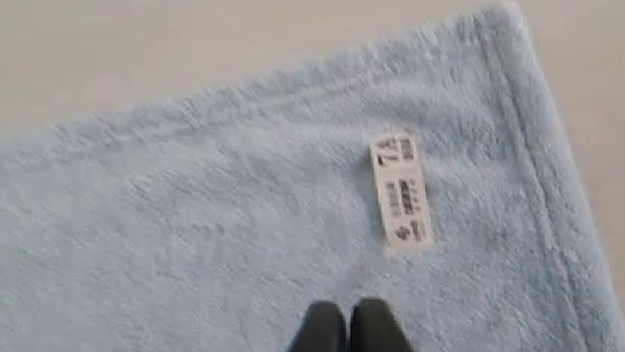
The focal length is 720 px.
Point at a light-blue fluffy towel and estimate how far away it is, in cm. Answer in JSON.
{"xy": [102, 278], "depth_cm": 32.2}
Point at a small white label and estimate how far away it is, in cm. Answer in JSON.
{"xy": [395, 155], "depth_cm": 32.0}
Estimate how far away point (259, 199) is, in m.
0.325
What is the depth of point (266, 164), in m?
0.331
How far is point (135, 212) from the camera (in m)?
0.334
